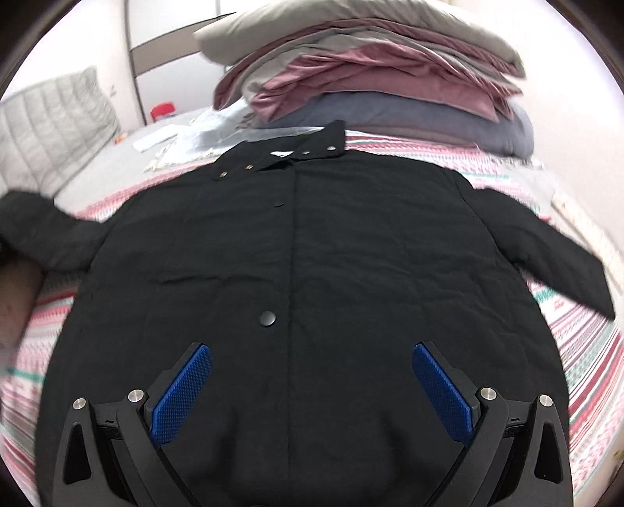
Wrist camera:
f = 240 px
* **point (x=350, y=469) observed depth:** 4.9 inches.
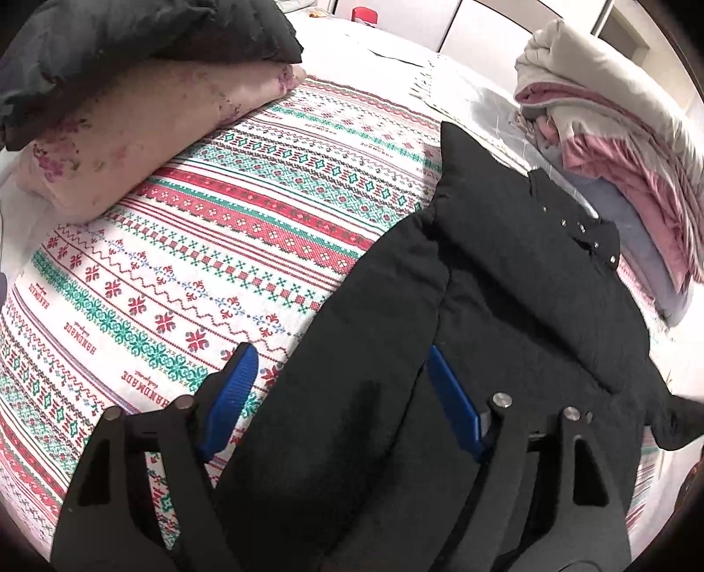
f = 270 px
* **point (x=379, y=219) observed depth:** 9.5 inches.
